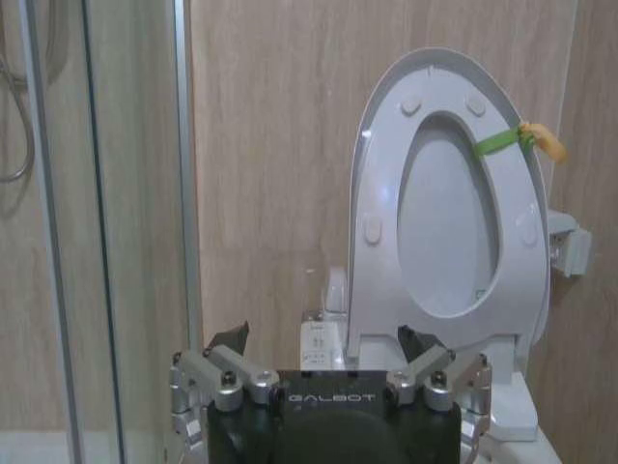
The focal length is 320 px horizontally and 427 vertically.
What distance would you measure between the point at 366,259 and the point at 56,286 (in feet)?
1.733

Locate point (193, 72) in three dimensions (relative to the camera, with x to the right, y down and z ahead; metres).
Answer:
(-0.330, -0.340, 0.861)

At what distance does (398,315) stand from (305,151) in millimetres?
464

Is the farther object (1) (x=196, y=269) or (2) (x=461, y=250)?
(1) (x=196, y=269)

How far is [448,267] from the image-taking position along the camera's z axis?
660 millimetres

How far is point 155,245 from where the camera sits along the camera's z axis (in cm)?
77.7

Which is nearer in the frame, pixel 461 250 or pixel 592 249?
pixel 461 250

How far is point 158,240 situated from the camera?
79.2cm

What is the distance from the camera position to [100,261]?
0.559 m

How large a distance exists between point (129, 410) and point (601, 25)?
51.43 inches

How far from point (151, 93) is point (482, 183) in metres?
0.755

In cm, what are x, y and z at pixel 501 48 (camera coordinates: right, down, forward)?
(53.7, -39.9, 88.1)

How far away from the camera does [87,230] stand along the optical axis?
54.6cm

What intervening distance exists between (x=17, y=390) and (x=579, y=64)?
1.780 m

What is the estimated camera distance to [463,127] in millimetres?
624

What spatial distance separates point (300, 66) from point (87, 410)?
75.3 cm

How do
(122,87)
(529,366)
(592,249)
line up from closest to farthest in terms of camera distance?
(122,87)
(592,249)
(529,366)

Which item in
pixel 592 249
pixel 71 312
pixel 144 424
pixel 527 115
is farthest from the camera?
pixel 527 115

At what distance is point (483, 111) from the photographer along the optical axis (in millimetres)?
613

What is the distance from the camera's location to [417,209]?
65.1 cm

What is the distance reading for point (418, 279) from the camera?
65.6 cm

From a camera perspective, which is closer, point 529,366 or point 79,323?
point 79,323

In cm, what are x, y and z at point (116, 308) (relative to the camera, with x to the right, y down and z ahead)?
(-36.5, 10.1, 57.8)
